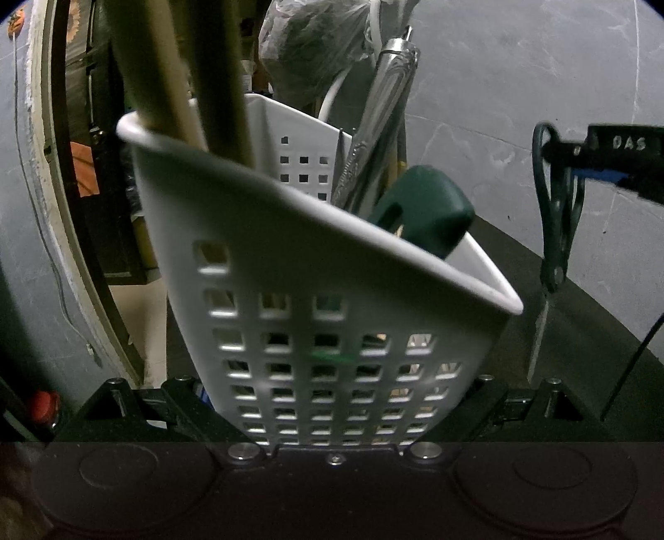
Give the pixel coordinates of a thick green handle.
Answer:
(423, 208)

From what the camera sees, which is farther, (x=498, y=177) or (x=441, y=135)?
(x=441, y=135)

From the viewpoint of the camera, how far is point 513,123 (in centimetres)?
40.0

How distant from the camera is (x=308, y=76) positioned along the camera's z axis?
0.530 m

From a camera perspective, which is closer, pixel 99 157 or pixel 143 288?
pixel 99 157

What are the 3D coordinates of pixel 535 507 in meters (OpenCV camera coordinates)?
(0.034, 0.038, 0.036)

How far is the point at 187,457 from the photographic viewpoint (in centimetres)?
5.2

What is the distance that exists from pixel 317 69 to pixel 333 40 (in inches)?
2.89

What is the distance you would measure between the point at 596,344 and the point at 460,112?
467mm

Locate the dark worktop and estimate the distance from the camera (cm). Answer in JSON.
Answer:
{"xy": [580, 324], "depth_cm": 26.3}

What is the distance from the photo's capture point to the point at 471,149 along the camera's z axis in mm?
498

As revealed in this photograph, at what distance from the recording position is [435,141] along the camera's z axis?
572mm

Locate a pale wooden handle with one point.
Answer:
[153, 75]

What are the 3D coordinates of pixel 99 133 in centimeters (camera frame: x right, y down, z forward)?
(-108.3, -71.3, 97.1)

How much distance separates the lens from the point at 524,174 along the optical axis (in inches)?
16.36

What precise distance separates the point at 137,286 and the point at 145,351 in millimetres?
517

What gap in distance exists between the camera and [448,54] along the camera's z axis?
453mm

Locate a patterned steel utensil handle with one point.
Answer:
(385, 108)

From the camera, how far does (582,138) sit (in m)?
0.300

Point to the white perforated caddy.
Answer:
(332,316)

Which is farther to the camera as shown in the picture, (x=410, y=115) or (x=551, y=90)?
(x=410, y=115)

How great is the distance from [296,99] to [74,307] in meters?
0.809
